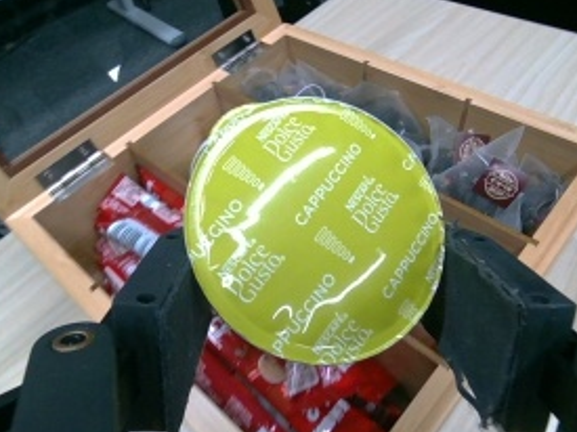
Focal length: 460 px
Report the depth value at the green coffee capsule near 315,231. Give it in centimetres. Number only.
8.3
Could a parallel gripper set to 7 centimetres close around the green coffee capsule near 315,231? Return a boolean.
True
